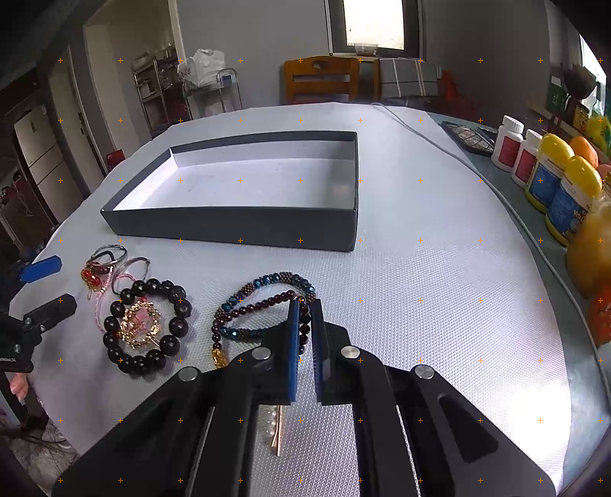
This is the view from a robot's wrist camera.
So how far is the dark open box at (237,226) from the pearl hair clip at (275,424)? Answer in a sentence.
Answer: As the crow flies, the dark open box at (237,226) to the pearl hair clip at (275,424) is 14.4 cm.
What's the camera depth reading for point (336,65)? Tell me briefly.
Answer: The scene depth at point (336,65) is 91.3 cm.
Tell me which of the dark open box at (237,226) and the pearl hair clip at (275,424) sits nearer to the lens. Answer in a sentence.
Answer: Of the dark open box at (237,226) and the pearl hair clip at (275,424), the lower depth value goes to the pearl hair clip.
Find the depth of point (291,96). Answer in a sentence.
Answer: The estimated depth of point (291,96) from the camera is 110.1 cm.
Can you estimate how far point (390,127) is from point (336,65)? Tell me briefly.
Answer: As the crow flies, point (336,65) to point (390,127) is 88.2 cm.
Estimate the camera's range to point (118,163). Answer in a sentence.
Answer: Relative to the camera, point (118,163) sits at a depth of 161.7 cm.
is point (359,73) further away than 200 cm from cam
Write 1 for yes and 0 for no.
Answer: 0
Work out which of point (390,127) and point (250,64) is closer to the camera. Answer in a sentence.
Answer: Of point (250,64) and point (390,127), the one nearer the lens is point (390,127).
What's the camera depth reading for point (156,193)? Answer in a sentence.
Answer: In this image, the depth of point (156,193) is roughly 28.7 cm.
